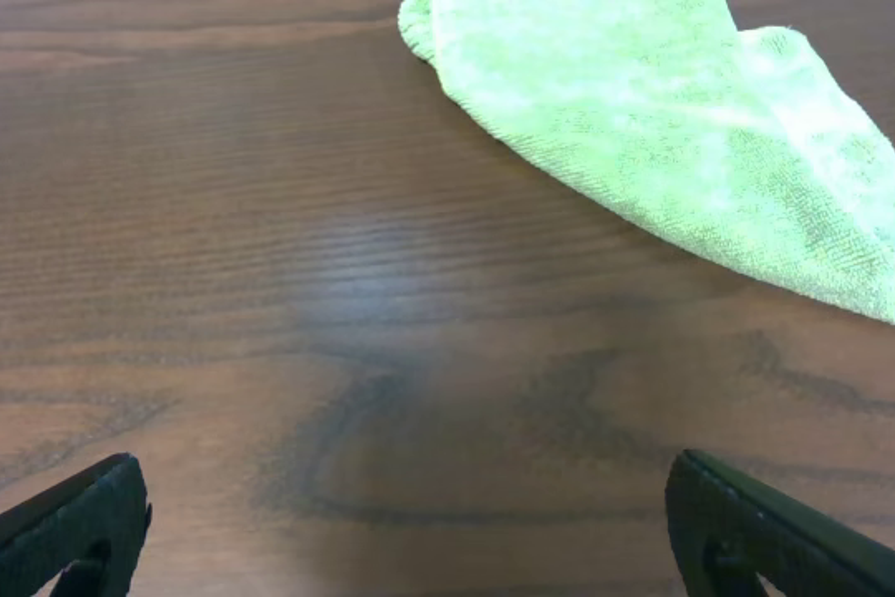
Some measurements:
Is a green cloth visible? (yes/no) yes
